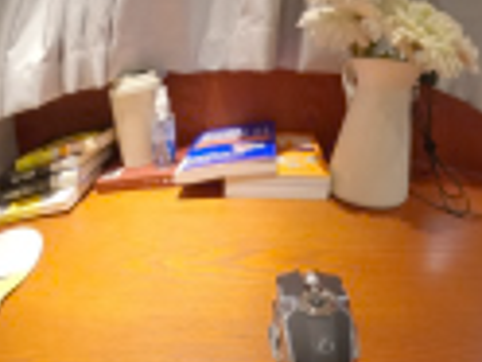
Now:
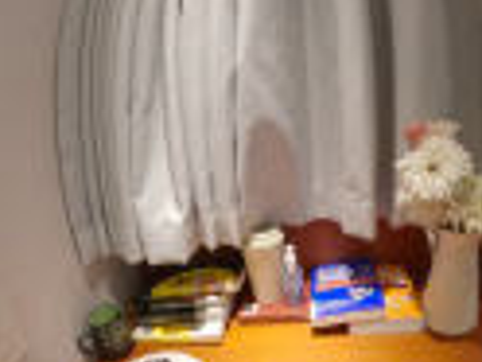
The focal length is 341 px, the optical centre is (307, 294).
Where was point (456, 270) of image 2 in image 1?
[379, 116]
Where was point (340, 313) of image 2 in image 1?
[213, 164]
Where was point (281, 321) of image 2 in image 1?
[147, 185]
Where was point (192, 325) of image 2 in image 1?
[45, 195]
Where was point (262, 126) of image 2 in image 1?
out of view
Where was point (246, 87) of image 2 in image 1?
out of view
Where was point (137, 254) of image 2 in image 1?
out of view
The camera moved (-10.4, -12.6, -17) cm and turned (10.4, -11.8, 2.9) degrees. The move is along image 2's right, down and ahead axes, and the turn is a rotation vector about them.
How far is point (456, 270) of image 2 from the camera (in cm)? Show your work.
Same point in image 1: (379, 116)
Lens distortion: too large to triangulate
Depth by eye ≈ 58.5 cm
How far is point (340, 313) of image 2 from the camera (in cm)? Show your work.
Same point in image 1: (213, 164)
Lens distortion: too large to triangulate
Depth by eye ≈ 64.9 cm
